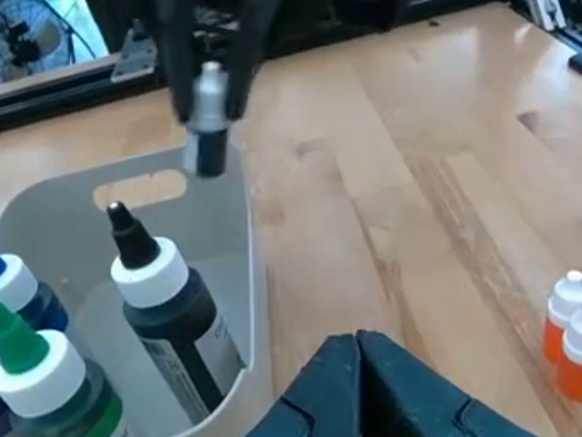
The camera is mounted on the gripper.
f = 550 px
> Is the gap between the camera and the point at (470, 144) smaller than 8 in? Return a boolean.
False
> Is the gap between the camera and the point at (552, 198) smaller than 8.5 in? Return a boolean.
False
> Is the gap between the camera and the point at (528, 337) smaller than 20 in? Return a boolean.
True
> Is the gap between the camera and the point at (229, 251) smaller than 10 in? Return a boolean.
False
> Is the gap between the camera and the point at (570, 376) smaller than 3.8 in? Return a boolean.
False
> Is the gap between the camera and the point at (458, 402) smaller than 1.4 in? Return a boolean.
False
